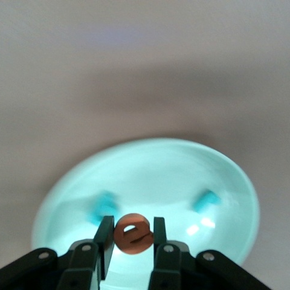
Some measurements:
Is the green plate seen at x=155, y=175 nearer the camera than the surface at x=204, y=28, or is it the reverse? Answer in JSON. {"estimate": "surface at x=204, y=28"}
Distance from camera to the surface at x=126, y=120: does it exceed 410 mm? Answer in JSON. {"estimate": false}
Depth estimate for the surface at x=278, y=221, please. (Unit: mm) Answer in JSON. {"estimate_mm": 260}
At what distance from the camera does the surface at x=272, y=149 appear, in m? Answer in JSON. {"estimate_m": 0.224}
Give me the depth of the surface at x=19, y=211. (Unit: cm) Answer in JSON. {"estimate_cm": 20.4}
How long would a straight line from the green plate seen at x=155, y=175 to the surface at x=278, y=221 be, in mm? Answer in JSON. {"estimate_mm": 163}
